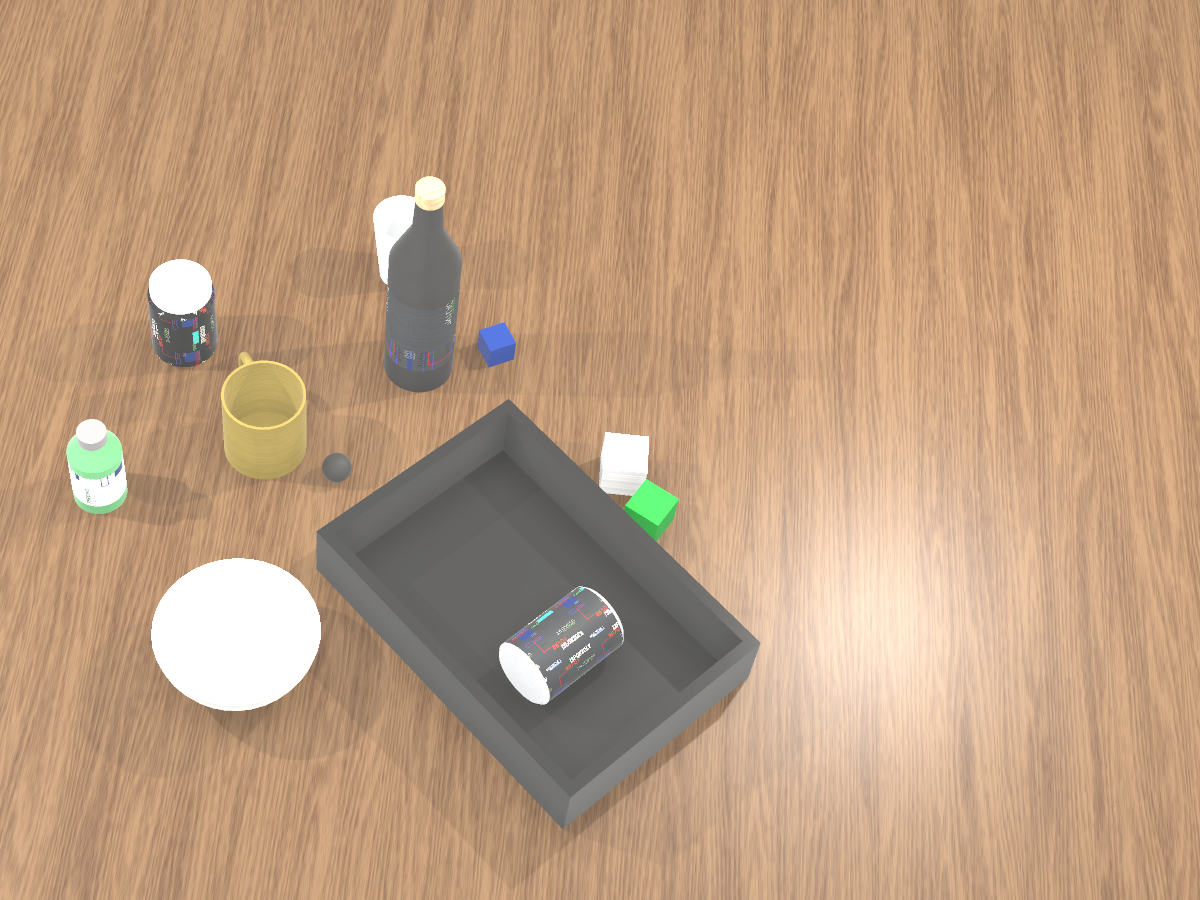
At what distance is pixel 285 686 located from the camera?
2134 millimetres

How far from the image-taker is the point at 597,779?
2074mm

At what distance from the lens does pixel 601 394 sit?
2402 millimetres

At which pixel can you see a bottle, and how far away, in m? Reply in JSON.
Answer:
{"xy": [96, 468], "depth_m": 2.181}

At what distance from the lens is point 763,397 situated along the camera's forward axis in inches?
95.44

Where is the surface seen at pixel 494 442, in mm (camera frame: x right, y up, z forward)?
(-113, 8, 2312)

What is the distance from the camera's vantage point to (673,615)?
88.52 inches

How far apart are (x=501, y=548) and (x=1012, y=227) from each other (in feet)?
2.56

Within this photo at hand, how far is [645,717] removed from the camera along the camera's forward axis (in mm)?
2184

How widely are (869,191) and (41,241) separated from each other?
3.194 ft

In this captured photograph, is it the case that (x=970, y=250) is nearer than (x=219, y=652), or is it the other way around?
(x=219, y=652)

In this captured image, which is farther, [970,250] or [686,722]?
[970,250]

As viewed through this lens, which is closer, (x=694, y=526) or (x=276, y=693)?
(x=276, y=693)

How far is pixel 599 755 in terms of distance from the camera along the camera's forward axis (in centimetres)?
215.5

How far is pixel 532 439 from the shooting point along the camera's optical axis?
227.3 cm

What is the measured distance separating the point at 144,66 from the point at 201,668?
0.82 meters

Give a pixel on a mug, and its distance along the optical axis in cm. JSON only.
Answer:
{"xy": [264, 418], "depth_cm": 233.0}

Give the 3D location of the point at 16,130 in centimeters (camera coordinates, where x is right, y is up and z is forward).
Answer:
(-67.9, 37.2, 251.7)

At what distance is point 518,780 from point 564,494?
32.3 cm
